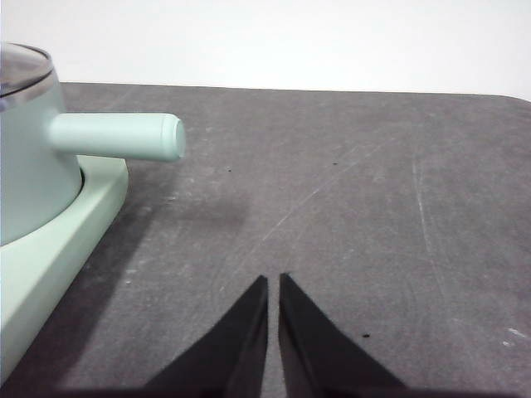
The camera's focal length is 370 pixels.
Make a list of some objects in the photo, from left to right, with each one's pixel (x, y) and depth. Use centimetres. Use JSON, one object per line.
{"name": "mint green pot", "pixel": [41, 143], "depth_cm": 23.5}
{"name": "mint green stove", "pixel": [64, 179], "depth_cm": 26.3}

